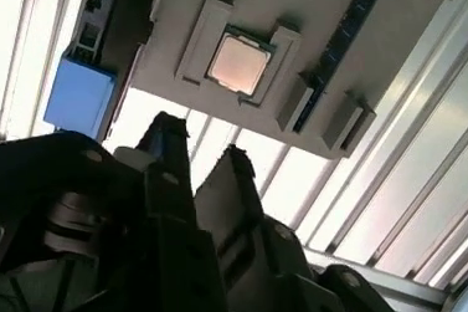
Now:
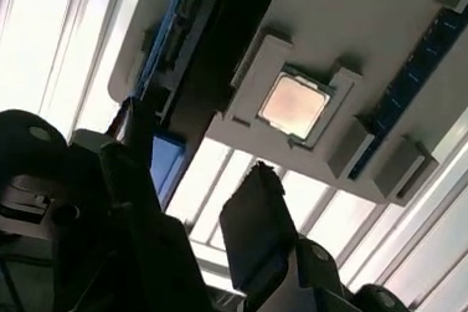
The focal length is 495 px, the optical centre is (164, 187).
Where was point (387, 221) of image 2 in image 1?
[341, 176]
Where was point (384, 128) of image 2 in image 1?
[323, 83]
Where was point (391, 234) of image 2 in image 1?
[345, 190]
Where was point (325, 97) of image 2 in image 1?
[267, 55]
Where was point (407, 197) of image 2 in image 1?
[350, 148]
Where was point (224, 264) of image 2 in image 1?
hidden
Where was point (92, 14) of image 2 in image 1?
out of view
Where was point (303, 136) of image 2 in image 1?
[249, 92]
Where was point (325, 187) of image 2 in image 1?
[280, 145]
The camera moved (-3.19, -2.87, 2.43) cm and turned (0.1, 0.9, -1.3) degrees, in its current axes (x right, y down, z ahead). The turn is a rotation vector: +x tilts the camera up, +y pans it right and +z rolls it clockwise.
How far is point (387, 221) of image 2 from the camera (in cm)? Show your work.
Same point in image 1: (341, 176)
Lens distortion: small
Without the rotation = (341, 176) rotated by (-0.1, -0.9, 1.3) degrees = (332, 181)
Disparity in x = 332 - 387 = -55 px
Pixels from centre = 332 - 164 = 168 px
Depth = (focal length · move right - pixels from centre · move ahead) / disparity = (495 · (-3.19) - 168 · 2.43) / (-55) = (-1579.05 - 408.24) / (-55) = -1987.29 / (-55) = 36.1 cm
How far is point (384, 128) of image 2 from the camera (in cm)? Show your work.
Same point in image 1: (323, 83)
Lens distortion: small
Without the rotation = (323, 83) rotated by (-0.1, -0.9, 1.3) degrees = (317, 88)
Disparity in x = 317 - 384 = -67 px
Pixels from centre = 317 - 164 = 153 px
Depth = (focal length · move right - pixels from centre · move ahead) / disparity = (495 · (-3.19) - 153 · 2.43) / (-67) = (-1579.05 - 371.79) / (-67) = -1950.84 / (-67) = 29.1 cm
